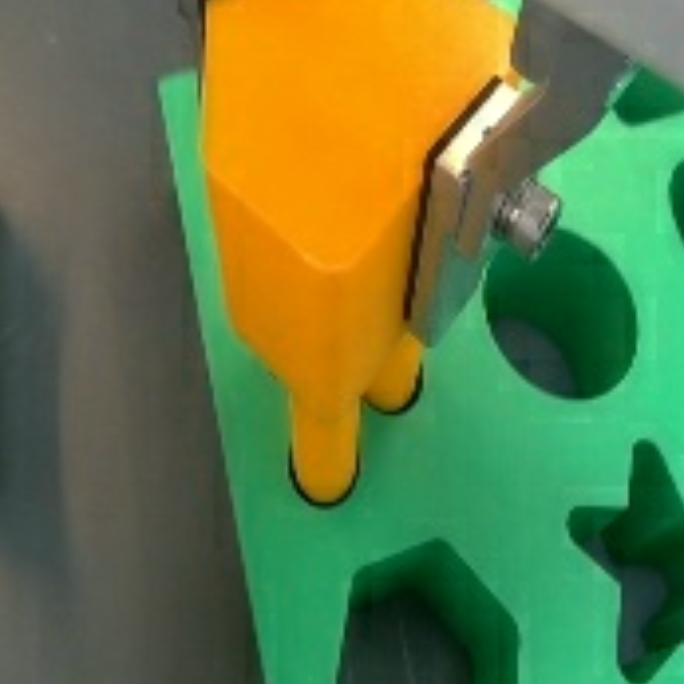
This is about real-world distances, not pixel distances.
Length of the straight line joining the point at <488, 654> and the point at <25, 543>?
16.8 cm
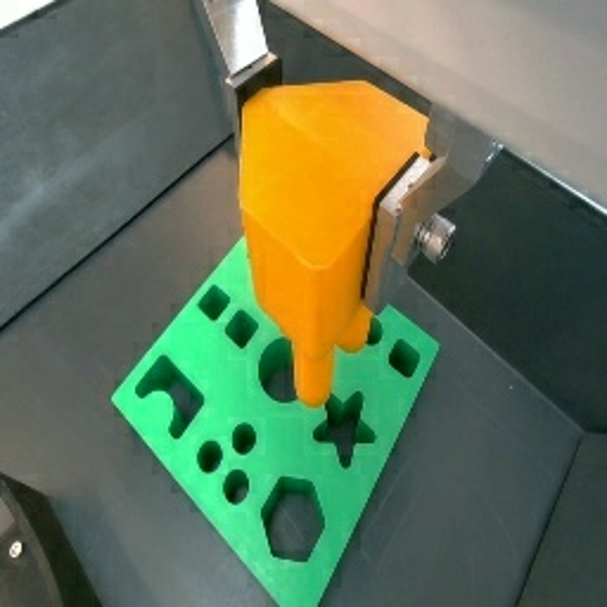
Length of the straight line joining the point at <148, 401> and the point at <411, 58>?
33.9 cm
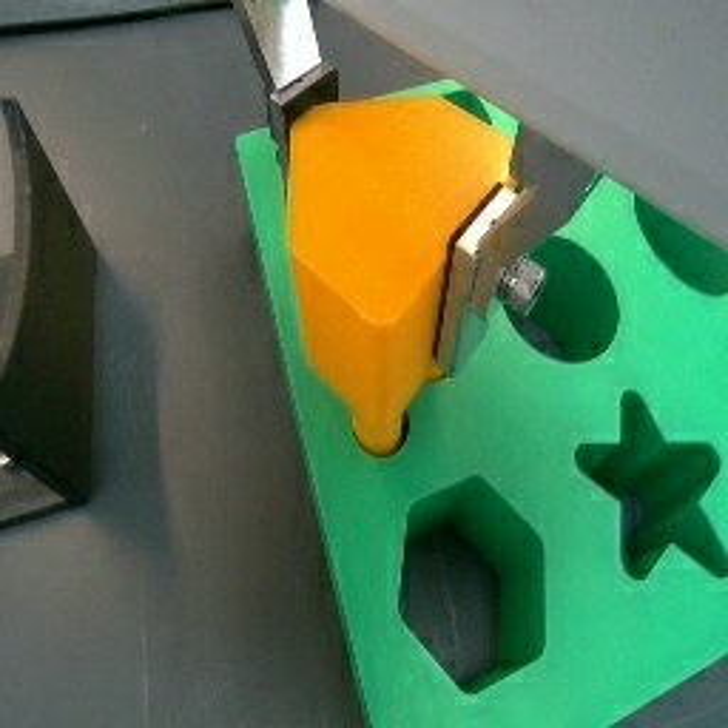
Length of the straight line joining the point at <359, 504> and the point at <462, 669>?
7.6 cm
